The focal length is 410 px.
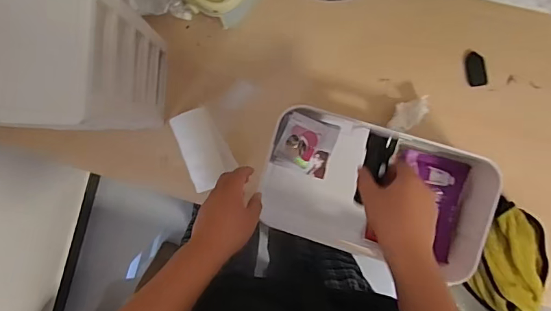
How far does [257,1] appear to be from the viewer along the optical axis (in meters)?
0.641

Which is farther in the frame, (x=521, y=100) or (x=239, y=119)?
(x=521, y=100)

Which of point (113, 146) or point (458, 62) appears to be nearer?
point (458, 62)

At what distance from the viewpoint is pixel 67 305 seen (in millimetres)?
1312

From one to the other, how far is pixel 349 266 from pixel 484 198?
0.213m

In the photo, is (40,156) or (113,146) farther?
(113,146)

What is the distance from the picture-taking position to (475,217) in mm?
628

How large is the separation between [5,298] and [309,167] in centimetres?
86.9

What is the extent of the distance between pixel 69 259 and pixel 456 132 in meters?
1.137

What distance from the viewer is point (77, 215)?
1194 millimetres

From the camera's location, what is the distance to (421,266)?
43.3 cm

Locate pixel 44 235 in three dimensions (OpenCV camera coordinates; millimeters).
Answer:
(-622, 215, 1047)

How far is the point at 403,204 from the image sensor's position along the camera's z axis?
461 millimetres

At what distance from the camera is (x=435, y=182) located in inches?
25.58

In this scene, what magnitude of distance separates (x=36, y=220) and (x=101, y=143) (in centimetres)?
36.0

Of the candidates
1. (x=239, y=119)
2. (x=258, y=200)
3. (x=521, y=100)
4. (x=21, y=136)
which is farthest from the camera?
(x=21, y=136)

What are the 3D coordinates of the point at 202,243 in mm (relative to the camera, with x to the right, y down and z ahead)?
(-81, 94, 447)

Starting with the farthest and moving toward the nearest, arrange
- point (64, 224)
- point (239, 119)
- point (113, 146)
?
point (113, 146) > point (64, 224) > point (239, 119)

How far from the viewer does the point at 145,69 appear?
54.4cm

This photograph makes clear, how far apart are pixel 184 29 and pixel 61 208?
72.4 centimetres

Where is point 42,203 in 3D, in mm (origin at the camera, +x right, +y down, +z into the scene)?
(-589, 122, 975)

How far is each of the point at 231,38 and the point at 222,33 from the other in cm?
1.6

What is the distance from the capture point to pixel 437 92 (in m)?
0.688
